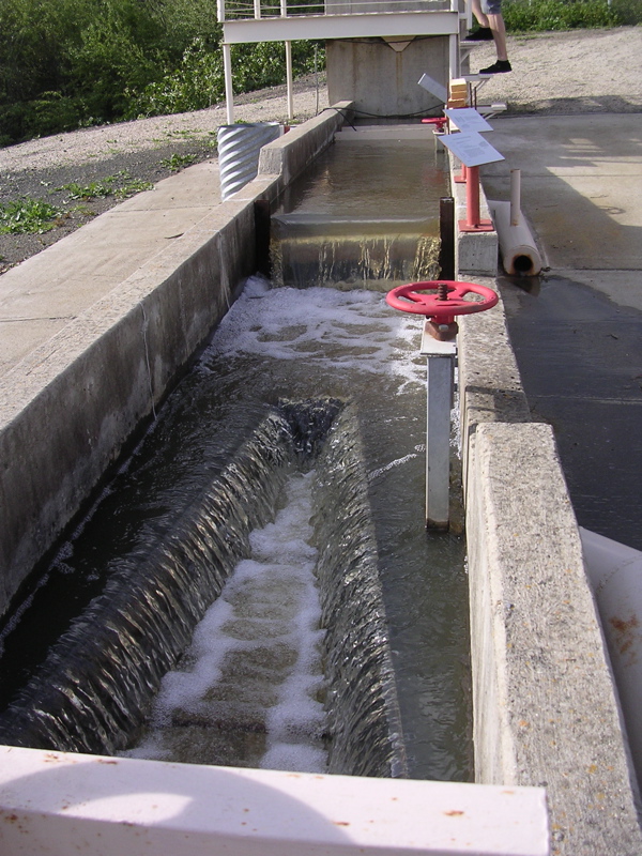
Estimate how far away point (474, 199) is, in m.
3.535
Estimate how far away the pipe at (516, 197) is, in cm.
420.2
